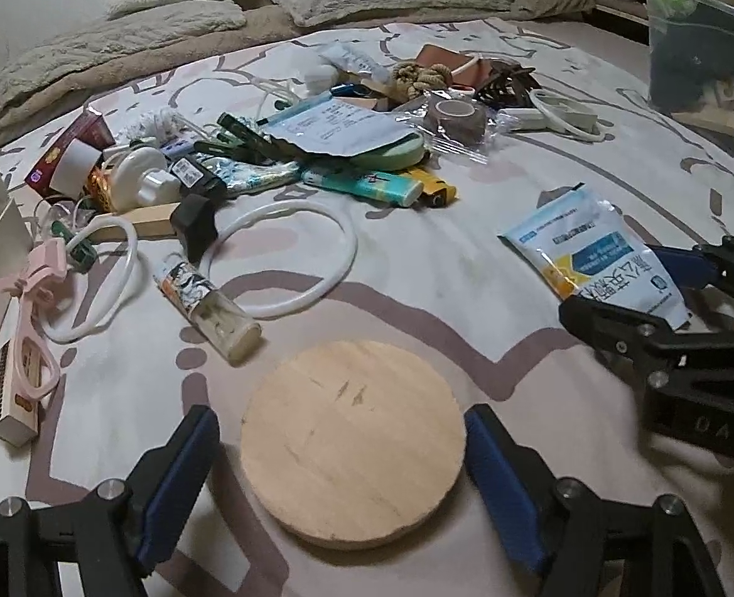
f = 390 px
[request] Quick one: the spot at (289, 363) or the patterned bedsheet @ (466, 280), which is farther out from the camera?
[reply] the patterned bedsheet @ (466, 280)
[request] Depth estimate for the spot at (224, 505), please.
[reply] 104 mm
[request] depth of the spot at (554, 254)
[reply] 171 mm
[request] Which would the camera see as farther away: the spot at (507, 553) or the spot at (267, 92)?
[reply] the spot at (267, 92)
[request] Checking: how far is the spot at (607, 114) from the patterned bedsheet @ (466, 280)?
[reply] 354 mm
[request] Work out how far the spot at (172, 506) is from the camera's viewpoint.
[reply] 73 mm
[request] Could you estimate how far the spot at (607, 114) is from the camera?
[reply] 342 mm
